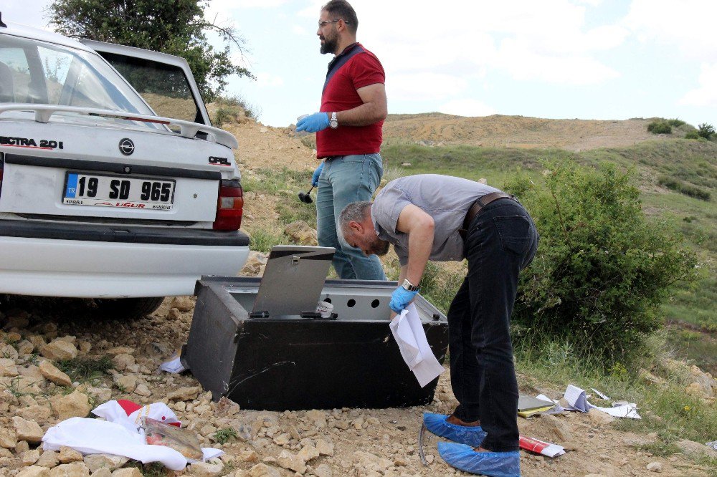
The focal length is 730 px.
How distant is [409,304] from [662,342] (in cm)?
614

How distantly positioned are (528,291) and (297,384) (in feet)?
14.7

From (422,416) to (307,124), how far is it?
186 centimetres

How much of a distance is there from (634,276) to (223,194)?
497 cm

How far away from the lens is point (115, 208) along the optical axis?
370 cm

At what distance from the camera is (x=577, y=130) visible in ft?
175

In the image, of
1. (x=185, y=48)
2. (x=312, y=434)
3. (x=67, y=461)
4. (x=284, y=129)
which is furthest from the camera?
(x=284, y=129)

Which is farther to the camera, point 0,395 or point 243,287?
point 243,287

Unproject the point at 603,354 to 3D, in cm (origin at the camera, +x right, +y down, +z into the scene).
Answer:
(265, 126, 788)

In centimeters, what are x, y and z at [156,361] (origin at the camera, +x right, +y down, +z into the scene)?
(-114, 70, 412)

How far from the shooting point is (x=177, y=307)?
5188mm

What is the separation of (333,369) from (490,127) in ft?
176

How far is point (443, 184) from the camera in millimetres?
3404

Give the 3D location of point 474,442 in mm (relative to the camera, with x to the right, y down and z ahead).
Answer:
(580, 1025, 3645)

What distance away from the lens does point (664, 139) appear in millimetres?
43219

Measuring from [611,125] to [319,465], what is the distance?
54.6 metres

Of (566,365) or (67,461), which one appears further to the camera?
(566,365)

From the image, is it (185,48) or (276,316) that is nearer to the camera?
(276,316)

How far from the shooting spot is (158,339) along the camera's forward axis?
4582 millimetres

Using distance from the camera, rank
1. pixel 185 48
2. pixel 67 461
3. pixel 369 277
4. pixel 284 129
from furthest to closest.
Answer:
pixel 284 129 → pixel 185 48 → pixel 369 277 → pixel 67 461

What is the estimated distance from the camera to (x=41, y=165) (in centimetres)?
346

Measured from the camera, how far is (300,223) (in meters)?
9.04

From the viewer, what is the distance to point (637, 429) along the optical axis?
4348 mm
